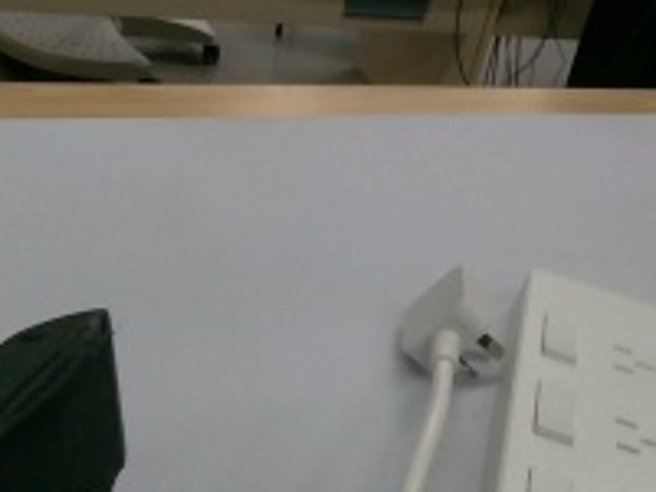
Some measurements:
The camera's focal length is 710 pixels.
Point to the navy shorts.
I don't see any navy shorts in this image.
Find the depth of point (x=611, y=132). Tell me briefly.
Approximately 21.9 in.
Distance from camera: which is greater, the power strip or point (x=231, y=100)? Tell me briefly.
Farther: point (x=231, y=100)
